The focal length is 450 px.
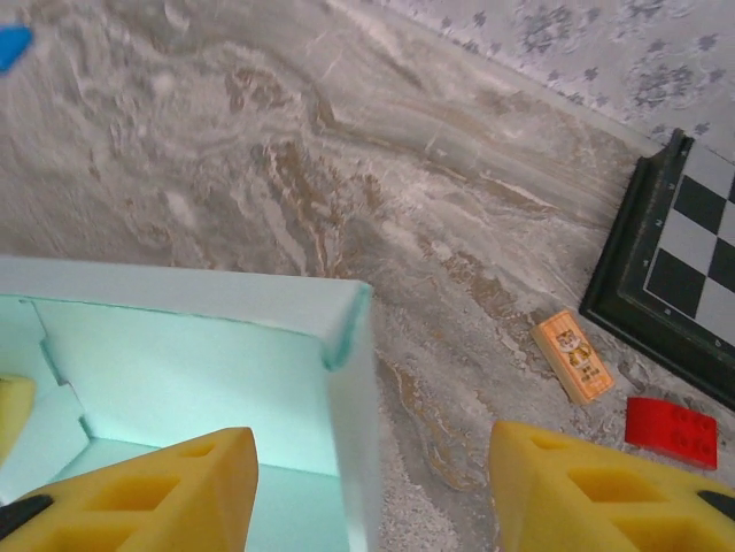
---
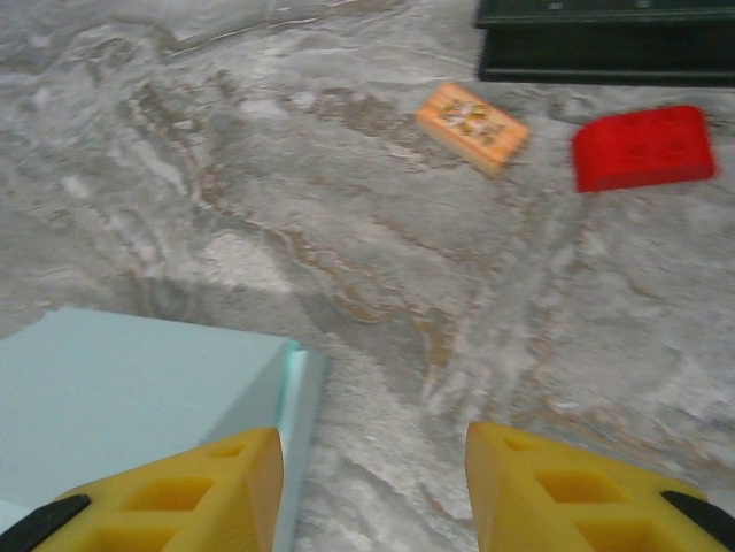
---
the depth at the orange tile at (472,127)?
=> about 24.5 cm
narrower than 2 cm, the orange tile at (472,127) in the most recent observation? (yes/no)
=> no
